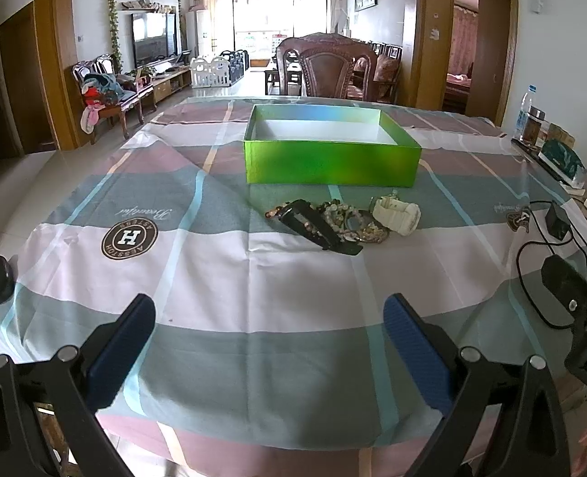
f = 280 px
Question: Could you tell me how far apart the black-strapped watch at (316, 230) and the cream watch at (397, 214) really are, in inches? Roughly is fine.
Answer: Approximately 4 inches.

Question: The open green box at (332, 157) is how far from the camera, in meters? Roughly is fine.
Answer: 0.39 meters or so.

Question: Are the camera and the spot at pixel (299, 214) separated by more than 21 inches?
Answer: no

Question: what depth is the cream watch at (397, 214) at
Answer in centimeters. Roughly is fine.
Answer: I'd say 32 centimeters.

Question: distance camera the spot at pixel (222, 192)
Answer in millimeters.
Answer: I'd say 392 millimeters.

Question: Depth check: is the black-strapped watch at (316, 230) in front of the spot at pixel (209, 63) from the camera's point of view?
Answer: yes

